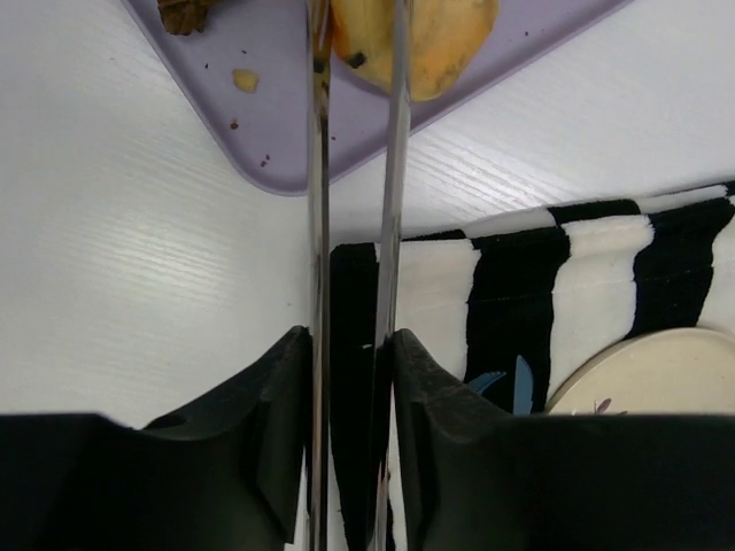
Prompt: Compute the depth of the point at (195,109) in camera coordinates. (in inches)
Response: Approximately 8.5 inches.

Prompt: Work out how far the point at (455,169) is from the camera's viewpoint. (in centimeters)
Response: Approximately 25.7 centimeters.

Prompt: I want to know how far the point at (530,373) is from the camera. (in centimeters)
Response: Approximately 29.9 centimeters.

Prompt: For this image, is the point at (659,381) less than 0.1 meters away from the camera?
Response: No.

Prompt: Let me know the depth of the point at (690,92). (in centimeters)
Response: Approximately 26.6 centimeters.

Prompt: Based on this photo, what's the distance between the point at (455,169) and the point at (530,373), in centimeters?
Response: Approximately 14.5 centimeters.

